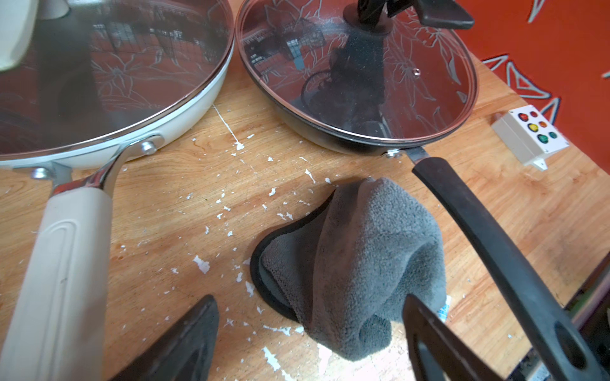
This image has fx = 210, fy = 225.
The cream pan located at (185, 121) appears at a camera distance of 211 mm.
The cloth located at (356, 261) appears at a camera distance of 145 mm.
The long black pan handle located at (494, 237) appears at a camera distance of 161 mm.
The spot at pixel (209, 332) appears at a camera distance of 88 mm.
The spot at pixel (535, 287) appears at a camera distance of 146 mm.
